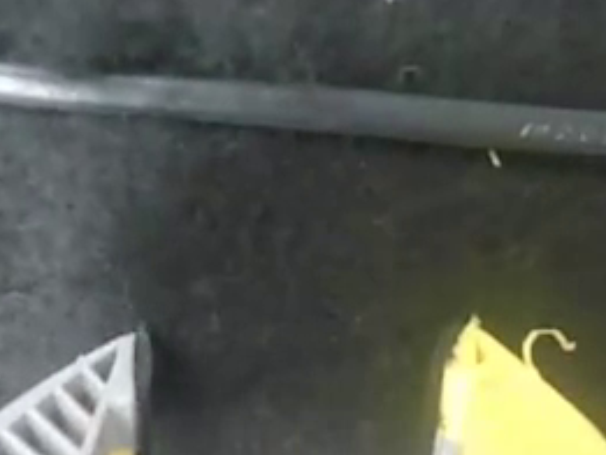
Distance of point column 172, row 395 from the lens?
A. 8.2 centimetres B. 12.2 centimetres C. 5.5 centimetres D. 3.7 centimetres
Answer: B.
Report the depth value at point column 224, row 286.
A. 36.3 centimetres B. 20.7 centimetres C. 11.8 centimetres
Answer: C.
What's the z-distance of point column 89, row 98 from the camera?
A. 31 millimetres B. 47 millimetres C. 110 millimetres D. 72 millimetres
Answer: C.
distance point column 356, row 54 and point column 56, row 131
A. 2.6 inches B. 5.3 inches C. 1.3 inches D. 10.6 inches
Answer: C.
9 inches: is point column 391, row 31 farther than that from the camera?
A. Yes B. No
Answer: B.
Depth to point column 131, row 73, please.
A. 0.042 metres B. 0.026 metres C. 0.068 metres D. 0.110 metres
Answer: D.
